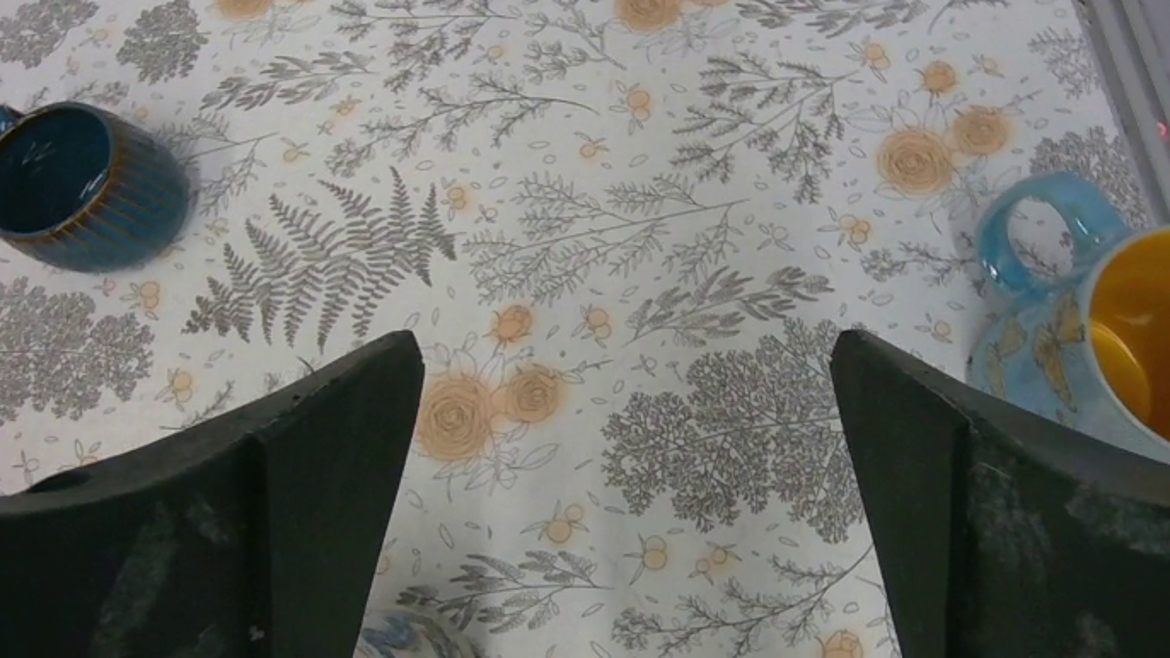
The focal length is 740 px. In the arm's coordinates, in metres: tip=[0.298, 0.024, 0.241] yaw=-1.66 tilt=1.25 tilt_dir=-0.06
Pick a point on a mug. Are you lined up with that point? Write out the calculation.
Mug: pixel (52, 155)
Spot straight below the gripper: (677, 464)
Offset right in the image ≈ -0.337 m
Offset up in the image ≈ 0.163 m
Image right, in the arm's axes = (cos(yaw), sin(yaw)) = (cos(-1.66), sin(-1.66)) = (-0.089, -0.996)
Image up, in the arm's axes = (-sin(yaw), cos(yaw)) = (0.996, -0.089)
Move = offset right × image right + offset up × image up = -0.337 × (-0.089, -0.996) + 0.163 × (0.996, -0.089) = (0.192, 0.321) m
Goal = tip + move = (0.298, 0.024) + (0.192, 0.321) = (0.490, 0.345) m
Distance to move = √(0.192² + 0.321²) = 0.374 m
Lined up (within 0.02 m)? 0.374 ≥ 0.02, so no
